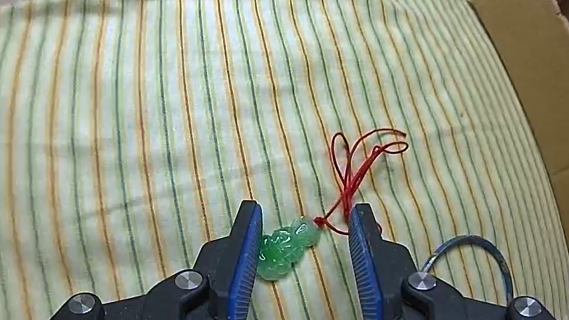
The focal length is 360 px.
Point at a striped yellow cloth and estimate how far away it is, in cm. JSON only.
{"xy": [29, 155], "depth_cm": 10.5}
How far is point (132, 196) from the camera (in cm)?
11.5
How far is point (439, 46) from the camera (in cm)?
20.5
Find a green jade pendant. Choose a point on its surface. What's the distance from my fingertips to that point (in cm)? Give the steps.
Where the fingertips would meet: at (302, 215), depth ≈ 13.1 cm
Green jade pendant: at (284, 247), depth ≈ 12.7 cm
Forward = object depth - fingertip depth = 12.7 - 13.1 = -0.4 cm
Right of the fingertips ≈ -0.7 cm
Down from the fingertips ≈ 1.1 cm
Straight-line distance = √(forward² + right² + down²) = √((-0.4)² + (-0.7)² + 1.1²) = 1.4 cm
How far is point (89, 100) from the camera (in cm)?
12.2
